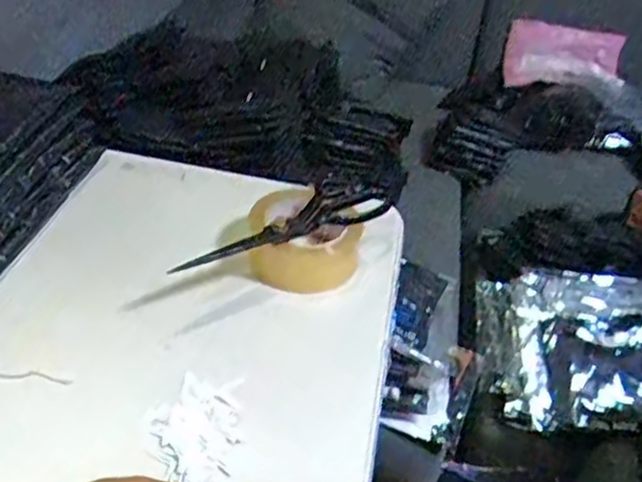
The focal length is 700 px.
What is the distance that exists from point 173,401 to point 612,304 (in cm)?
78.5

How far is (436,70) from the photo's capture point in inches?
60.09

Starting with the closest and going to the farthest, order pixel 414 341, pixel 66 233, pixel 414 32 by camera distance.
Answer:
pixel 66 233 < pixel 414 341 < pixel 414 32

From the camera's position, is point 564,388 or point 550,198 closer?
point 564,388

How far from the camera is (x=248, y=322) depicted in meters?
0.654

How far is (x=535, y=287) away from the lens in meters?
1.119

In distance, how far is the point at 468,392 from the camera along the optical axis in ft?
3.574

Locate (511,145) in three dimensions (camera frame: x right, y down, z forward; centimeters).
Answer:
(41.1, -20.6, 153.2)

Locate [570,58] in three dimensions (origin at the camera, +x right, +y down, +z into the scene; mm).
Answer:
(618, -453, 1760)

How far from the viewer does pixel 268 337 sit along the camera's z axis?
65.4 centimetres

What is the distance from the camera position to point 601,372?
3.394 ft

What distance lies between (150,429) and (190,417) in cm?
3.3

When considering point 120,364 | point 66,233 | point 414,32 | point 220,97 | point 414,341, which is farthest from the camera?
point 414,32

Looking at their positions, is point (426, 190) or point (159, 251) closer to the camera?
point (159, 251)

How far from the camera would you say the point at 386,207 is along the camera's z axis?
2.444ft

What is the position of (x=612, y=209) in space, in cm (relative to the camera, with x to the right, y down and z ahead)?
(58.1, -6.2, 142.2)

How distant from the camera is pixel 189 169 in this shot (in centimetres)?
82.2

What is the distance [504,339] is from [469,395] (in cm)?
11.1

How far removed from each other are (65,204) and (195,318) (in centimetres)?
23.1

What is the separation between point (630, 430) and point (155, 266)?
2.315 ft

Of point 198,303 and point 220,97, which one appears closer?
point 198,303

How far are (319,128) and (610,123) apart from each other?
0.963 meters

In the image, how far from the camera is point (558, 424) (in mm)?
1010
